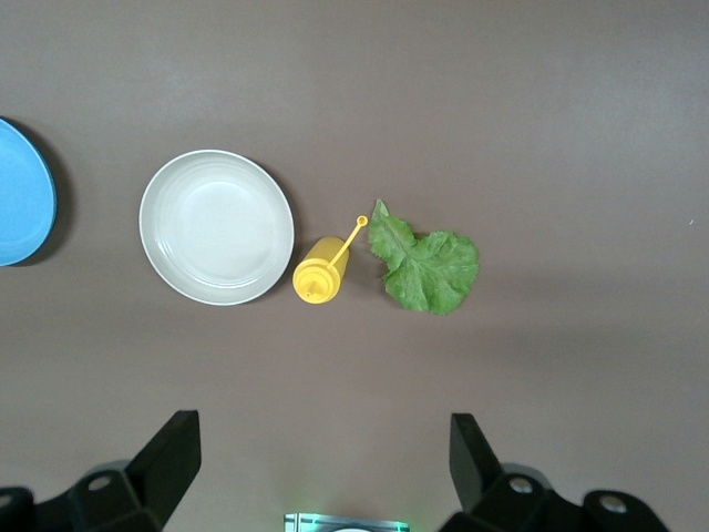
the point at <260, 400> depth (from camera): 24.4 inches
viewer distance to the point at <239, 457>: 25.5 inches
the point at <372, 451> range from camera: 24.9 inches
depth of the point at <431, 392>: 23.8 inches
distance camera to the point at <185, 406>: 24.8 inches
